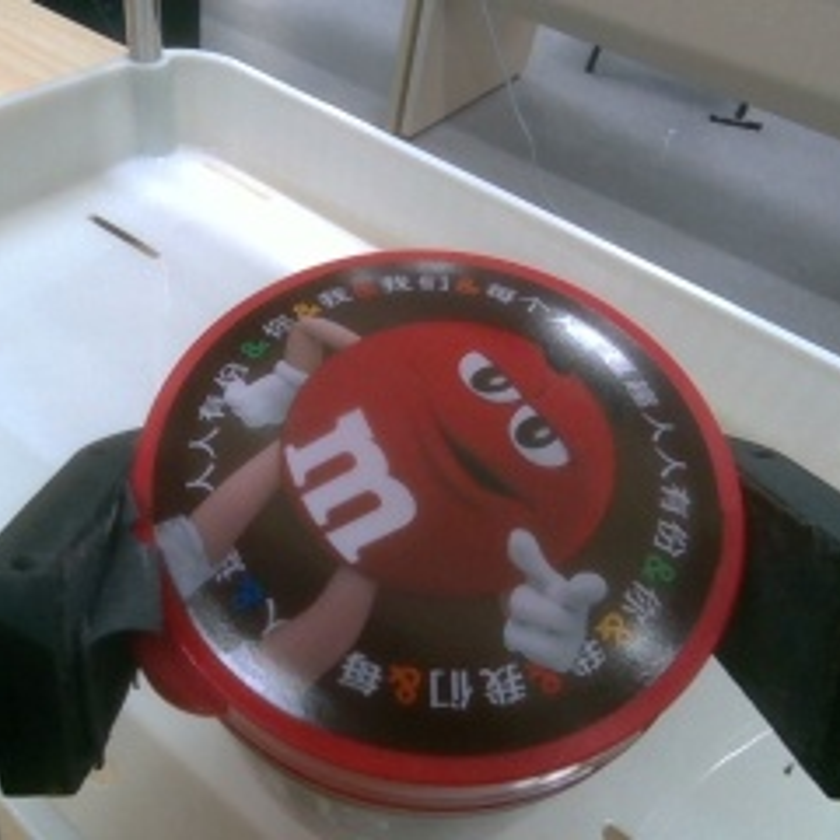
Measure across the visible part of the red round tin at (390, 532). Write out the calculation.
Physical size ≈ 6.2 cm
Endpoints: (145, 532), (740, 532)
Size in pixels = 740 − 145 = 595 px
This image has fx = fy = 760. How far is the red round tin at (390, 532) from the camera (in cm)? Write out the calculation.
Distance = focal length × physical size ÷ size in pixels = 760 × 6.2 ÷ 595 = 7.9 cm
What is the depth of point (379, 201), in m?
0.264
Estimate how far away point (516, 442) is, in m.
0.084
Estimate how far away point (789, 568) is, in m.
0.078
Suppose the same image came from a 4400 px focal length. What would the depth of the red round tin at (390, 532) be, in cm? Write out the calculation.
Distance = focal length × physical size ÷ size in pixels = 4400 × 6.2 ÷ 595 = 45.8 cm
